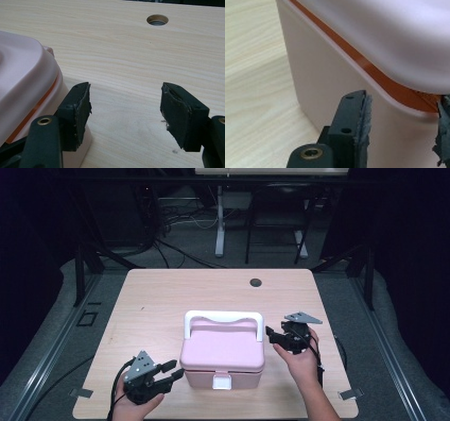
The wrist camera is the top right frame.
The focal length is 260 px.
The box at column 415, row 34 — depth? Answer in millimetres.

The depth is 84 mm.

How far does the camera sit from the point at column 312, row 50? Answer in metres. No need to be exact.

0.17 m from the camera.

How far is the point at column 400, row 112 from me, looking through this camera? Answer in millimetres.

It's about 97 mm away.

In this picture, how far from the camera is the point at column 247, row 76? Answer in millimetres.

Close to 298 mm.

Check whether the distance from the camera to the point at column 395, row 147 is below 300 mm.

yes

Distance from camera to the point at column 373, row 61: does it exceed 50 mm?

yes

